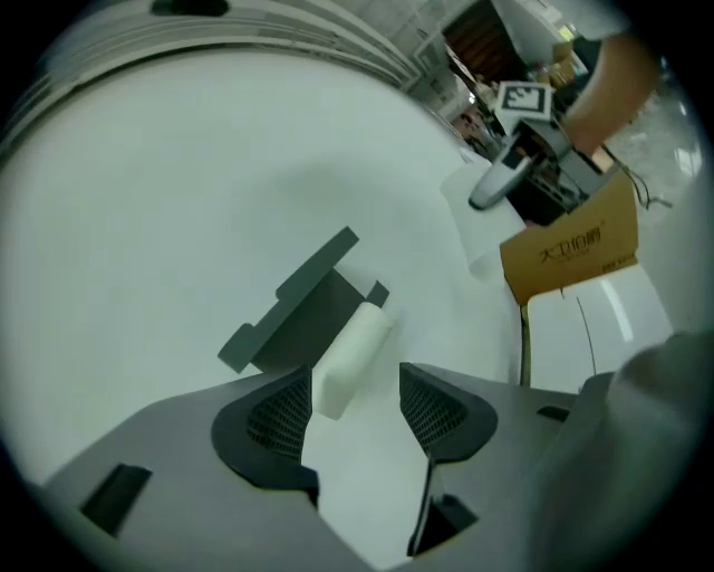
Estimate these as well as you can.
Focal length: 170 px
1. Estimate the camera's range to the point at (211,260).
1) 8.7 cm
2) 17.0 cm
2
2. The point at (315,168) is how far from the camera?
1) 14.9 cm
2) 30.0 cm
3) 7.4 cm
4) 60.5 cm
2
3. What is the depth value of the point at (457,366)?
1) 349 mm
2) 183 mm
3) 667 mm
1
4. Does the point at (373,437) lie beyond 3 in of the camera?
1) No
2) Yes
2
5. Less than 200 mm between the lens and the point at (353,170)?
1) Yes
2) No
2
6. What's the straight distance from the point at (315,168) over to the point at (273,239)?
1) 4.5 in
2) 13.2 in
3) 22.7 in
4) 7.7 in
4
